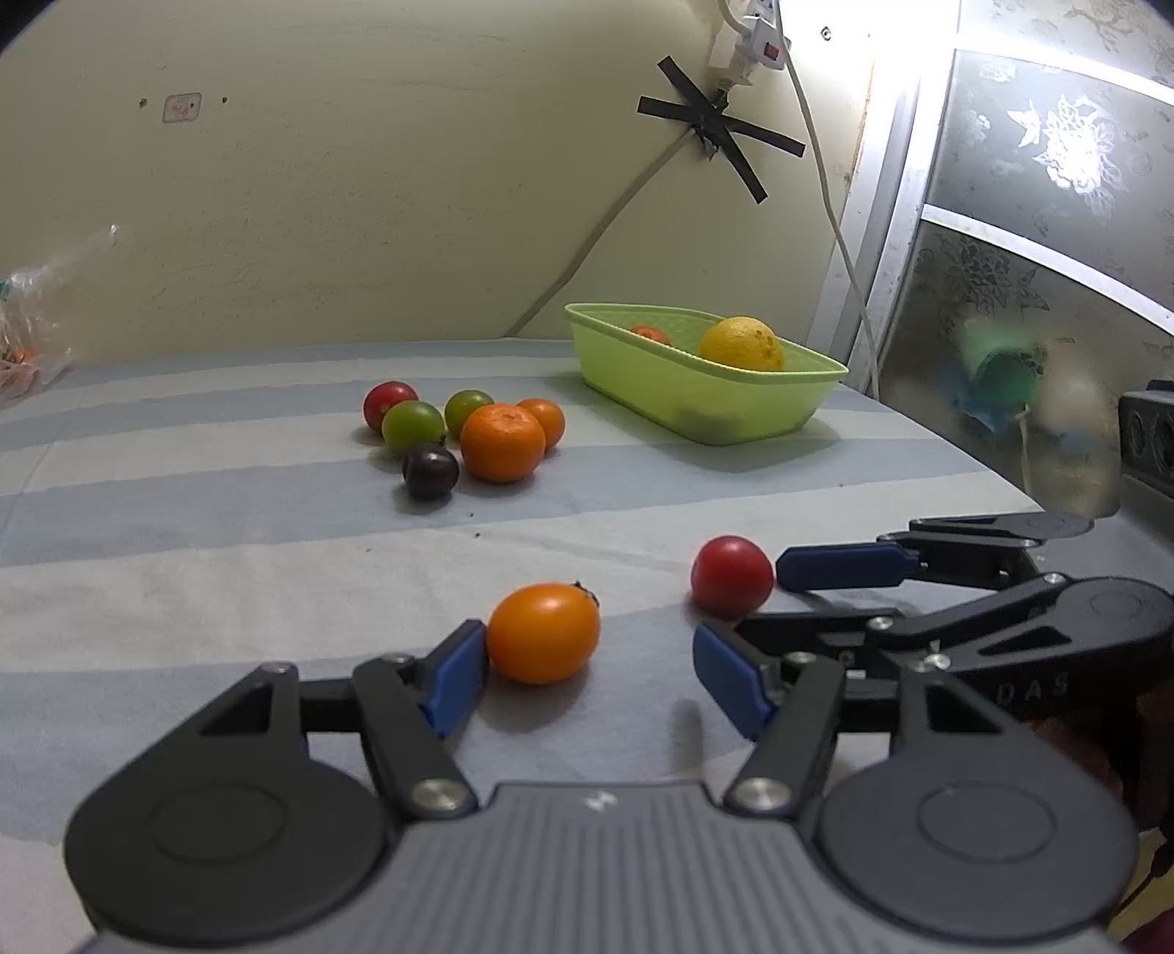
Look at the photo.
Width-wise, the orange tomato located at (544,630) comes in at 3.2 cm.
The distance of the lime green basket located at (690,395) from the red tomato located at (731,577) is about 16.0 cm.
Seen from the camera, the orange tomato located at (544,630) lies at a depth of 14.8 cm.
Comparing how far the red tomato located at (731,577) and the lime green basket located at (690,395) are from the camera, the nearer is the red tomato.
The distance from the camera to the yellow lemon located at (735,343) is 37.3 cm.
